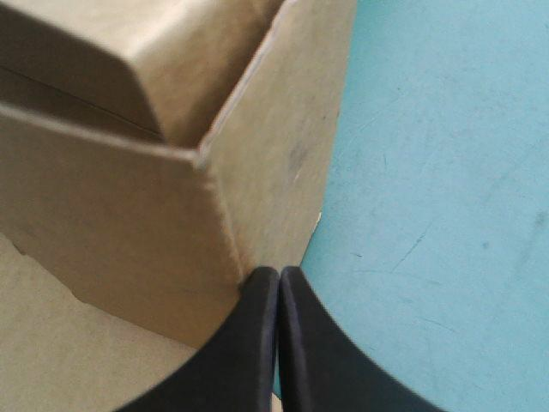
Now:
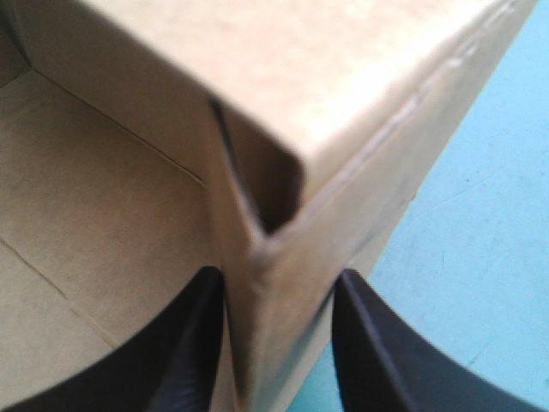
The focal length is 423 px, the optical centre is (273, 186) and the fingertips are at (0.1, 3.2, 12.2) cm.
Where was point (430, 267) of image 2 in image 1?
[374, 170]
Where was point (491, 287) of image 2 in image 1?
[429, 177]
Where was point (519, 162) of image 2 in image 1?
[443, 63]
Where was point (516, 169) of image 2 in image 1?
[441, 70]
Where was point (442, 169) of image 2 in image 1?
[374, 82]
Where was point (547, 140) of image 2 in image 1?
[467, 38]
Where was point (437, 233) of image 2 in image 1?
[377, 140]
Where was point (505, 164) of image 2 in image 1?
[431, 67]
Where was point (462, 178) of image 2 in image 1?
[394, 87]
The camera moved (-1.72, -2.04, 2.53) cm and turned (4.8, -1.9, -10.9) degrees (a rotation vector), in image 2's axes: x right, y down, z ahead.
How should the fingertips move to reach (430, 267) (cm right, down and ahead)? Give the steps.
Match in image 1: (374, 170)
Lens distortion: small
Corrected for the turn = (374, 170) rotated by (-4.8, 1.9, 10.9) degrees = (387, 226)
Parallax in x = 387 − 430 = -43 px
Pixels from centre = 387 − 273 = 114 px
Depth = (focal length × move right − pixels from centre × move ahead) ÷ parallax = (423 × (-1.72) − 114 × 2.53) ÷ (-43) = (-727.56 − 288.42) ÷ (-43) = -1015.98 ÷ (-43) = 23.6 cm
Right of the camera = (x − centre x) × depth ÷ focal length = (430 − 273) × 23.6 ÷ 423 = 8.8 cm
Down from the camera = (y − centre y) × depth ÷ focal length = (267 − 186) × 23.6 ÷ 423 = 4.5 cm
From the fingertips = (right, down, depth) − fingertips = (8.8, 4.5, 23.6) − (0.1, 3.2, 12.2) = (8.7, 1.3, 11.4) cm
Between the fingers? no
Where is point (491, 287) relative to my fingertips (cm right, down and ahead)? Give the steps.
Match in image 1: (429, 177)
Lens distortion: small
Corrected for the turn = (429, 177) rotated by (-4.8, 1.9, 10.9) degrees = (441, 244)
Parallax in x = 441 − 491 = -50 px
Pixels from centre = 441 − 273 = 168 px
Depth = (focal length × move right − pixels from centre × move ahead) ÷ parallax = (423 × (-1.72) − 168 × 2.53) ÷ (-50) = (-727.56 − 425.04) ÷ (-50) = -1152.6 ÷ (-50) = 23.1 cm
Right of the camera ≈ 11.8 cm
Down from the camera ≈ 5.5 cm
From the fingertips = (right, down, depth) − fingertips = (11.8, 5.5, 23.1) − (0.1, 3.2, 12.2) = (11.7, 2.3, 10.9) cm
Between the fingers? no
